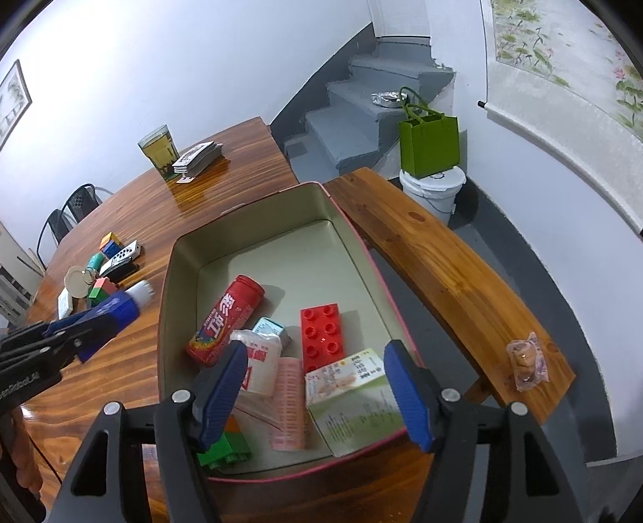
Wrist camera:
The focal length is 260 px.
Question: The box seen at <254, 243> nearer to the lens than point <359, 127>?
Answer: Yes

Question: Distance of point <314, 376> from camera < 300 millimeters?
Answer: Yes

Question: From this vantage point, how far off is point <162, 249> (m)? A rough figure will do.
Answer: 0.36 meters

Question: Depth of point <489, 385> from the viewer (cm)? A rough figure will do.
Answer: 40 centimeters

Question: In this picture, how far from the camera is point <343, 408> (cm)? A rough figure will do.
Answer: 12 centimeters

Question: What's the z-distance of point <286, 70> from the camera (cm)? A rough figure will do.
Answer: 148 centimeters

